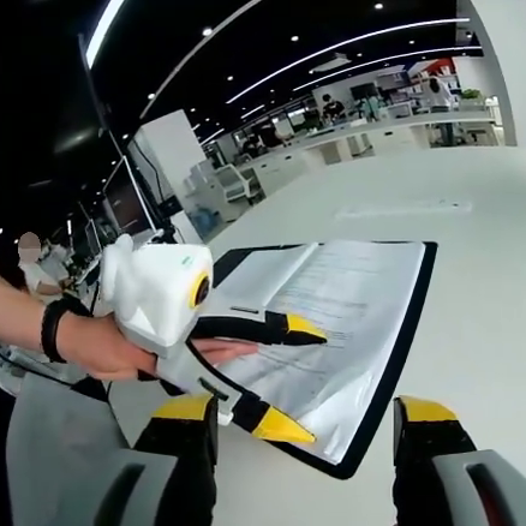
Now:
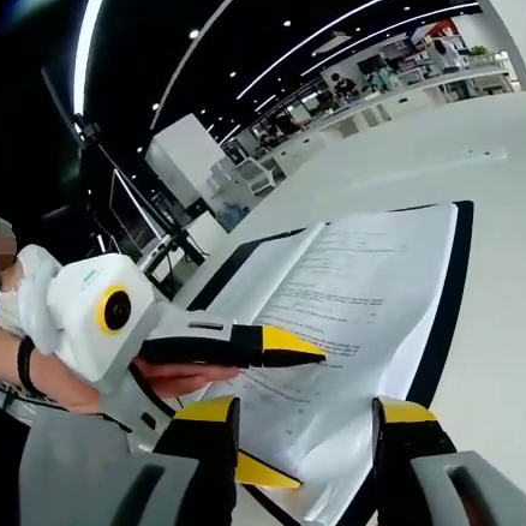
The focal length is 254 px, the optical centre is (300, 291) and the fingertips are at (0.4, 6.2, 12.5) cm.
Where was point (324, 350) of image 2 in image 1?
[325, 335]
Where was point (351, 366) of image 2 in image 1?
[347, 347]
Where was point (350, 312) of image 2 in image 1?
[344, 312]
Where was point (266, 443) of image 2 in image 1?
[285, 400]
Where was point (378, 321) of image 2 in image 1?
[365, 319]
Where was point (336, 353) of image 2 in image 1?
[335, 338]
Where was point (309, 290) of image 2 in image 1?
[309, 293]
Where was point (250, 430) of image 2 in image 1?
[268, 393]
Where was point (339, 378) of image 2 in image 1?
[339, 355]
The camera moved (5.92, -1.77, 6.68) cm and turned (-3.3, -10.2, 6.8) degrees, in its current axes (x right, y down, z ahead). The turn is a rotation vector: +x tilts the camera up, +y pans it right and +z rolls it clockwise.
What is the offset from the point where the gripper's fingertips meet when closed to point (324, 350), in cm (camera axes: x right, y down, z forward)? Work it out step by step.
Same point in image 1: (325, 335)
Lens distortion: small
Without the rotation = (325, 335) rotated by (3.3, 10.2, -6.8) degrees = (376, 315)
Parallax in x = 376 - 324 = 52 px
Pixels from centre = 376 - 300 = 76 px
Depth = (focal length * move right - pixels from centre * move ahead) / parallax = (254 * 5.92 - 76 * 6.68) / 52 = (1503.68 - 507.68) / 52 = 996 / 52 = 19.2 cm
Right of the camera = (x - centre x) * depth / focal length = (324 - 300) * 19.2 / 254 = 1.8 cm
Down from the camera = (y - centre y) * depth / focal length = (350 - 291) * 19.2 / 254 = 4.5 cm
From the fingertips = (right, down, depth) - fingertips = (1.8, 4.5, 19.2) - (0.4, 6.2, 12.5) = (1.4, -1.7, 6.7) cm
Between the fingers? no
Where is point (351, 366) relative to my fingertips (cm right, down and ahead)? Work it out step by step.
Same point in image 1: (347, 347)
Lens distortion: small
Without the rotation = (347, 347) rotated by (3.3, 10.2, -6.8) degrees = (401, 325)
Parallax in x = 401 - 351 = 50 px
Pixels from centre = 401 - 300 = 101 px
Depth = (focal length * move right - pixels from centre * move ahead) / parallax = (254 * 5.92 - 101 * 6.68) / 50 = (1503.68 - 674.68) / 50 = 829 / 50 = 16.6 cm
Right of the camera ~ 3.5 cm
Down from the camera ~ 5.1 cm
From the fingertips = (right, down, depth) - fingertips = (3.5, 5.1, 16.6) - (0.4, 6.2, 12.5) = (3.1, -1.1, 4.1) cm
Between the fingers? no
